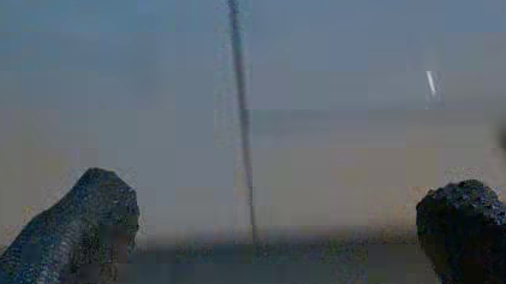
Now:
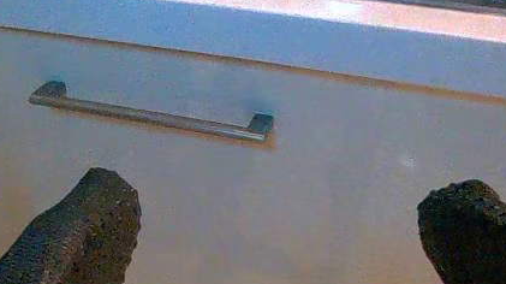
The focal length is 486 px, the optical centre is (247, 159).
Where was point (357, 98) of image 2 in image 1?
out of view
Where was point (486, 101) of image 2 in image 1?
out of view
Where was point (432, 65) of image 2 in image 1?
out of view
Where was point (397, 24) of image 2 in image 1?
out of view
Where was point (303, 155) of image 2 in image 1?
out of view
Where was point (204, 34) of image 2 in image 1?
out of view
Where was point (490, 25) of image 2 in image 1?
out of view
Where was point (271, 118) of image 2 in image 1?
out of view
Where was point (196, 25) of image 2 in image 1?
out of view
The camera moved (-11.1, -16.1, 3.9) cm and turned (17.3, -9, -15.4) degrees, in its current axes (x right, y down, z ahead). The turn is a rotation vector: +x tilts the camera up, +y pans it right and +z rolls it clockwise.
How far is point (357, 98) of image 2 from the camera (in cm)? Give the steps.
Match in image 1: out of view, so can't triangulate
Depth by eye ~ 33.3 cm
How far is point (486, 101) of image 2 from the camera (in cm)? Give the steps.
Match in image 1: out of view, so can't triangulate
Depth by eye ~ 31.1 cm
